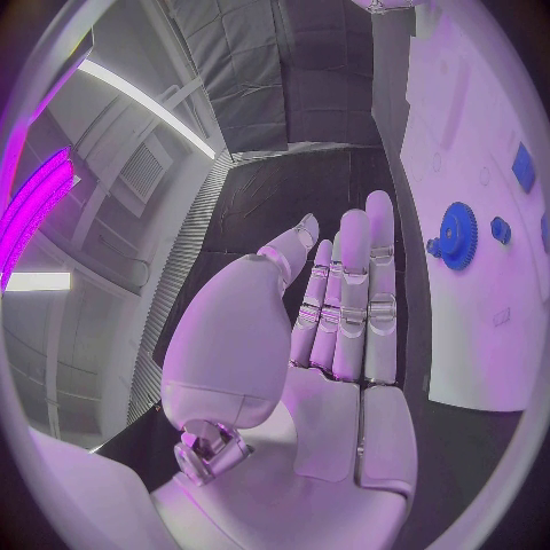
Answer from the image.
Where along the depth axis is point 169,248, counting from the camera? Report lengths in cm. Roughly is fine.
133

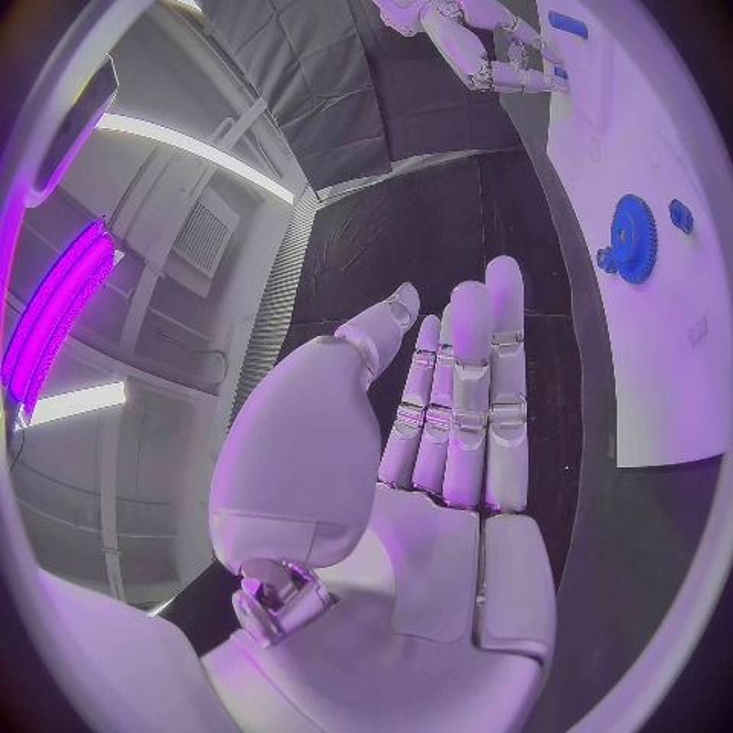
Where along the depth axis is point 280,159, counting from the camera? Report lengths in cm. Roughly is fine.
207

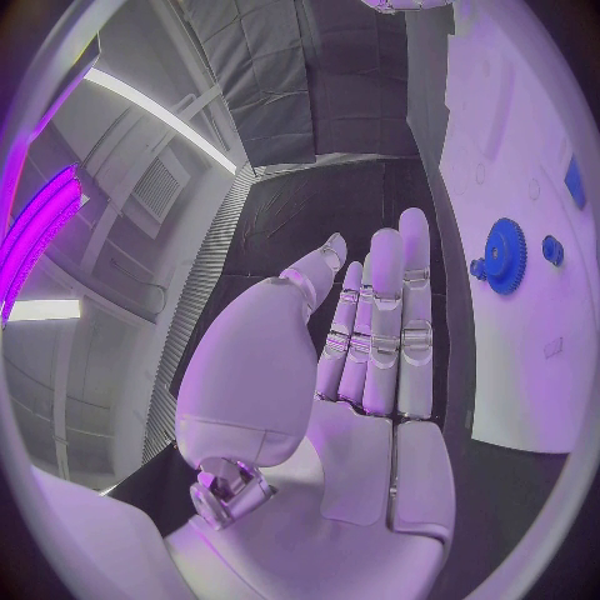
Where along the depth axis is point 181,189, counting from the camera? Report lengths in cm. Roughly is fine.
163

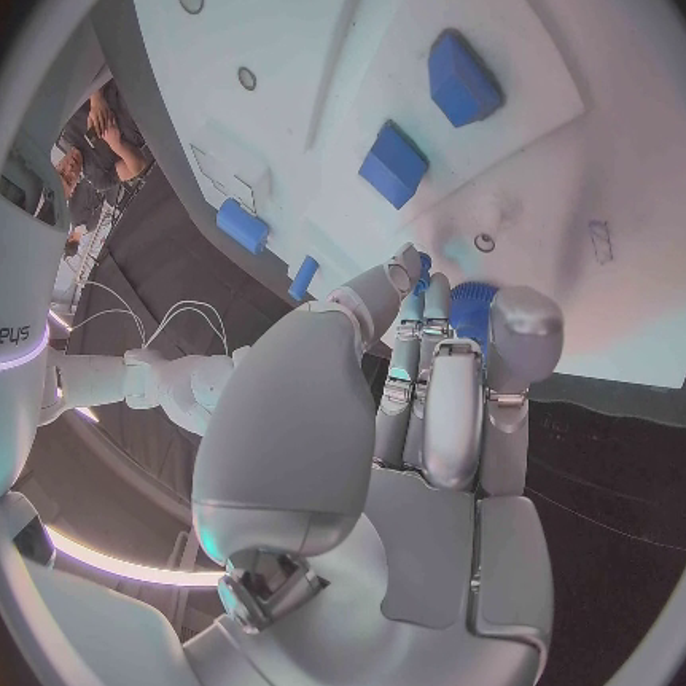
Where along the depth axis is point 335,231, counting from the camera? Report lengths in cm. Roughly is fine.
16

